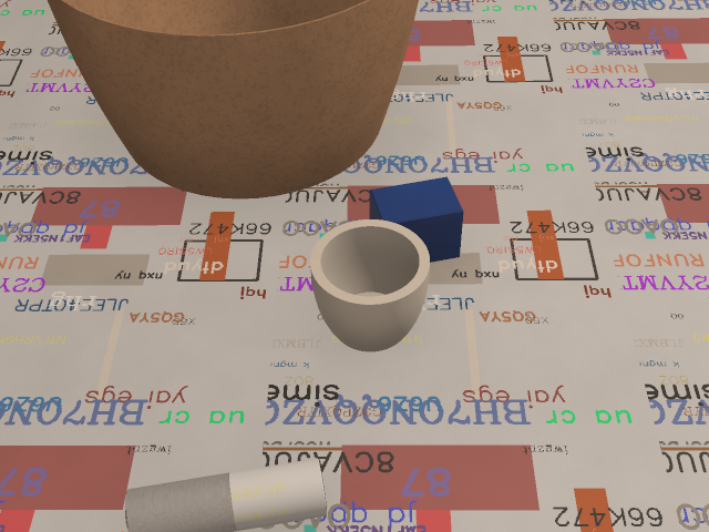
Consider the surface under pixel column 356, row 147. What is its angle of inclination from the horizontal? ~74 deg
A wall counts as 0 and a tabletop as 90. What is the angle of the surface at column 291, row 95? ~10 deg
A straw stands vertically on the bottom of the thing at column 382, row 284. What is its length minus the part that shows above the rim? ~3.5 cm
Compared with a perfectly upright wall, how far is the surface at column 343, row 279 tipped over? ~15 deg
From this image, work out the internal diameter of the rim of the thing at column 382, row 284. ~4.1 cm
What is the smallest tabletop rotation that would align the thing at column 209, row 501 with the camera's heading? ~81 deg
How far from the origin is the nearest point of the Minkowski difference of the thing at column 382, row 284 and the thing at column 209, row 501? ~5.8 cm
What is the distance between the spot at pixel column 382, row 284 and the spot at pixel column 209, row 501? ~13.2 cm
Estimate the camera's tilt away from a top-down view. ~44 deg
